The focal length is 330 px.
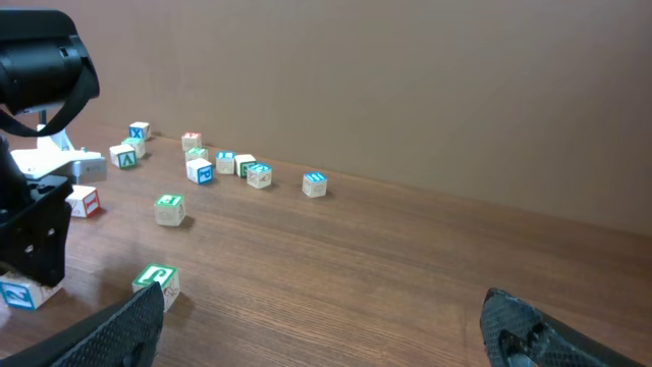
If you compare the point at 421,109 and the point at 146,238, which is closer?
the point at 146,238

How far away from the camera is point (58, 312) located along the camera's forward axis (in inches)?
11.68

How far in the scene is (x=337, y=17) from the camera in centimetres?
54.0

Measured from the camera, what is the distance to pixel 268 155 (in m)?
0.683

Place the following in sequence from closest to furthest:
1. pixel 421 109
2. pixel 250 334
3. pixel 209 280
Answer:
pixel 250 334 < pixel 209 280 < pixel 421 109

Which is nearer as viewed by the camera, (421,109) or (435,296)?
(435,296)

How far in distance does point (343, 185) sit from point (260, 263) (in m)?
0.258

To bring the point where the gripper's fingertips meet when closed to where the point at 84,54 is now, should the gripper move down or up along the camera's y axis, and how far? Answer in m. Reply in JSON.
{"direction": "up", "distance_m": 0.133}

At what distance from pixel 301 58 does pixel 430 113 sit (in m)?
0.245

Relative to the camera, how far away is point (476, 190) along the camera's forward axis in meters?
0.601

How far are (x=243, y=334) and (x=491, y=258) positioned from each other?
0.338m

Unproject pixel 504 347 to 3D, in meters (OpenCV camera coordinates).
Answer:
(0.046, 0.042, 0.083)

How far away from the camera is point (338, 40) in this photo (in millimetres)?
554

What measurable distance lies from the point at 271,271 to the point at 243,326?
8.0cm

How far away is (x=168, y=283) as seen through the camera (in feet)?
1.009

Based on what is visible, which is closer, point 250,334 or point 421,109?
point 250,334

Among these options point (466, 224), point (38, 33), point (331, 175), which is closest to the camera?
point (38, 33)

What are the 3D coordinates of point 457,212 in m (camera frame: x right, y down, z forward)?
(0.227, 0.051, 0.555)

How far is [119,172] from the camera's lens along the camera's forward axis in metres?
0.553

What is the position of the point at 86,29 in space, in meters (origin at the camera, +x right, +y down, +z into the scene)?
(-0.485, -0.314, 0.670)

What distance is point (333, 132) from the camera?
0.625 meters

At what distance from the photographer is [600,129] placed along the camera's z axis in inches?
20.04

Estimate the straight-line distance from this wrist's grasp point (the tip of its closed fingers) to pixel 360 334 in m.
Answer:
0.246

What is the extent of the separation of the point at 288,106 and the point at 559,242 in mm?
506

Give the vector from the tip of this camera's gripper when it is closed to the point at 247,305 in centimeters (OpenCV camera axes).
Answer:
(-7.5, 8.7, 23.4)

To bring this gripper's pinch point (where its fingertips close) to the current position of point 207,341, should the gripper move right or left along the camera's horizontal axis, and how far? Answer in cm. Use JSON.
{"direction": "left", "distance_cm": 10.1}

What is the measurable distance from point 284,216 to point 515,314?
1.381 ft
